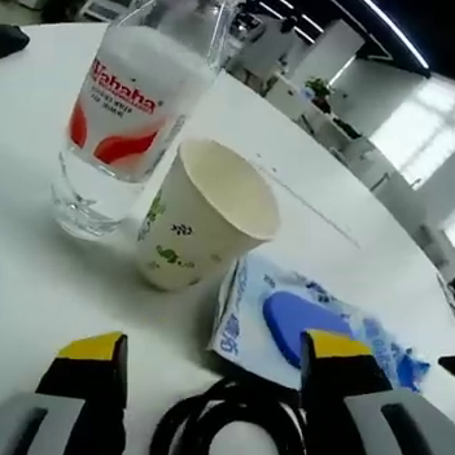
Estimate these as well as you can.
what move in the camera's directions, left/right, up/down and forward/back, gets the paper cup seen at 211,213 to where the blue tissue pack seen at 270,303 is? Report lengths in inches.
Right by 1.8 in, down by 2.8 in and forward by 3.3 in
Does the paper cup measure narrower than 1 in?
Nope
